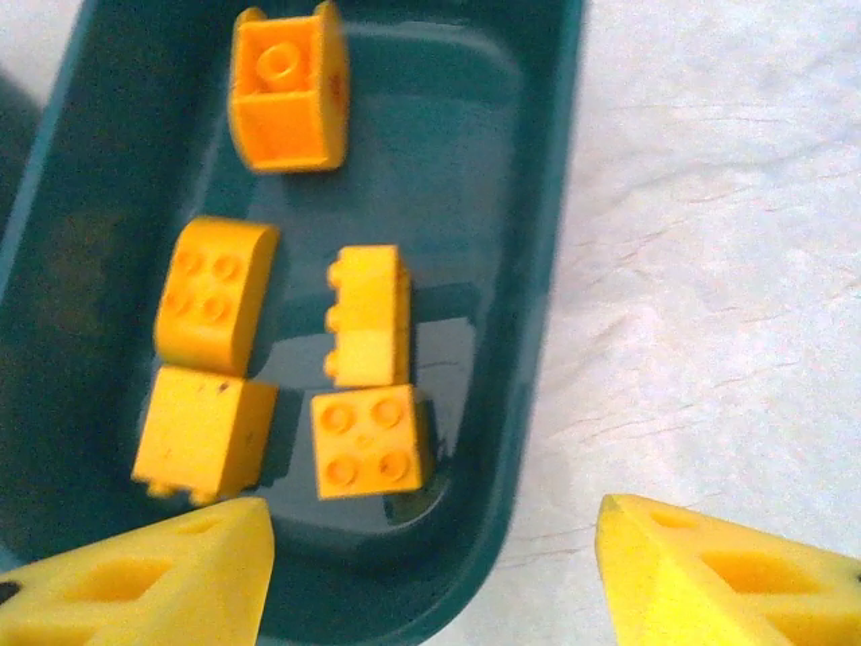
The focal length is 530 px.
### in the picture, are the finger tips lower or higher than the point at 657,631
Higher

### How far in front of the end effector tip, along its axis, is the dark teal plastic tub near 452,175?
15.4 centimetres

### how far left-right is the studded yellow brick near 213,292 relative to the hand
Left: 7.9 centimetres

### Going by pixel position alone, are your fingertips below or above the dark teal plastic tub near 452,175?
Below

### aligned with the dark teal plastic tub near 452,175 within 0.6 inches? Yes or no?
No

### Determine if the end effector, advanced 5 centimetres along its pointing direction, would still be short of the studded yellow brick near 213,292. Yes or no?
Yes

